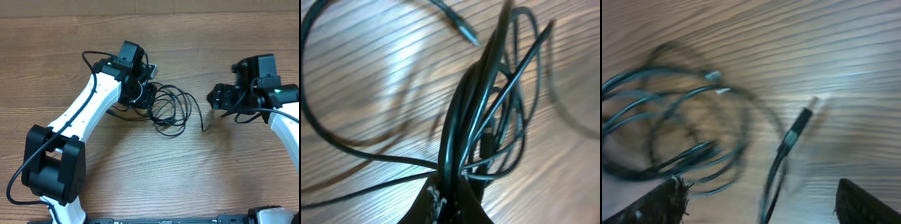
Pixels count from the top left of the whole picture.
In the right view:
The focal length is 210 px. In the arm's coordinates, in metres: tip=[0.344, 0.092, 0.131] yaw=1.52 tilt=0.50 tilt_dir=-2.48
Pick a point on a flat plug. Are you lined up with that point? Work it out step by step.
Flat plug: at (799, 124)
Going straight down, the gripper lands at: (807, 138)
Error right in the image ≈ -0.010 m
Error up in the image ≈ 0.015 m
Image right, in the arm's axes = (cos(yaw), sin(yaw)) = (cos(1.52), sin(1.52)) = (0.051, 0.999)
Image up, in the arm's axes = (-sin(yaw), cos(yaw)) = (-0.999, 0.051)
Move = error right * image right + error up * image up = -0.010 * (0.051, 0.999) + 0.015 * (-0.999, 0.051) = (-0.015, -0.009) m
Goal = tip + move = (0.344, 0.092) + (-0.015, -0.009) = (0.329, 0.083) m
Length of the move = sqrt((-0.015)^2 + (-0.009)^2) = 0.017 m
Lined up (within 0.02 m)? 0.017 < 0.02, so yes
